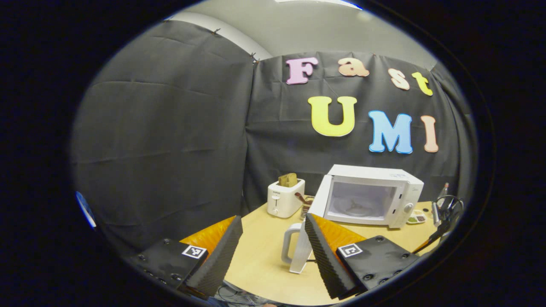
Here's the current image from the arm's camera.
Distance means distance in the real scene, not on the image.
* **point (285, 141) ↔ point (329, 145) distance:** 322 millimeters.
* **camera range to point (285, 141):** 989 millimeters.
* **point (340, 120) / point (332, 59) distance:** 656 millimeters.
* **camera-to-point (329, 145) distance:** 879 millimeters.
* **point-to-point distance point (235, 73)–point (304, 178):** 1073 millimeters.
